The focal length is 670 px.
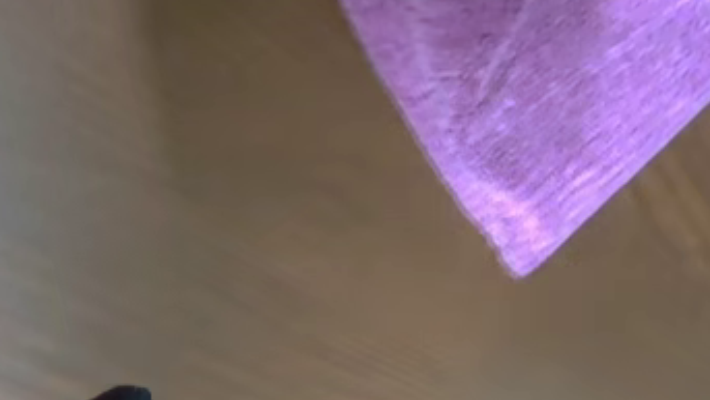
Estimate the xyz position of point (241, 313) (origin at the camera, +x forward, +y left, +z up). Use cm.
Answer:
(25.0, 3.9, -4.0)

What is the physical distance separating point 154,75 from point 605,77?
159mm

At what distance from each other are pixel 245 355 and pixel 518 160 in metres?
0.124

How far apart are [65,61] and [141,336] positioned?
0.092 meters

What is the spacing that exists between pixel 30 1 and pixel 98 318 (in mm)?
98

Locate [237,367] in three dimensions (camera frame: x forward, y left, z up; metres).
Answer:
(0.256, 0.042, -0.061)

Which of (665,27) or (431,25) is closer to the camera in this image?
(431,25)

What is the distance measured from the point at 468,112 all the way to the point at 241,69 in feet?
0.252

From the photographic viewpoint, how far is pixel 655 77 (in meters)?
0.251

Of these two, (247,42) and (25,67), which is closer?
(25,67)

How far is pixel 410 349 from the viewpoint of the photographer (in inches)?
11.50

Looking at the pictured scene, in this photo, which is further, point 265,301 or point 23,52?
point 265,301

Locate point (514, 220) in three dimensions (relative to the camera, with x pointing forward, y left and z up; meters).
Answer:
(0.261, -0.063, -0.008)

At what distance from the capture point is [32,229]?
0.211 metres

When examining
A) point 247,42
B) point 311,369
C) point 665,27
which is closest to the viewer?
point 247,42

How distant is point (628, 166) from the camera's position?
269mm

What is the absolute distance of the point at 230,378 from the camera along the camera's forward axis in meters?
0.257

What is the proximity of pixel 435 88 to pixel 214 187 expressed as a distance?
80mm

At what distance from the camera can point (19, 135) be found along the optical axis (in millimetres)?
202

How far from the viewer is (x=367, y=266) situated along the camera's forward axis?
0.268 metres

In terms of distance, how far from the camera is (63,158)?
0.208m

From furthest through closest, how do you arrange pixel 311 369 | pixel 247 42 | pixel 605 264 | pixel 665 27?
pixel 605 264 > pixel 311 369 > pixel 665 27 > pixel 247 42

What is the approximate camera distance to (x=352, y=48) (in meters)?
0.237
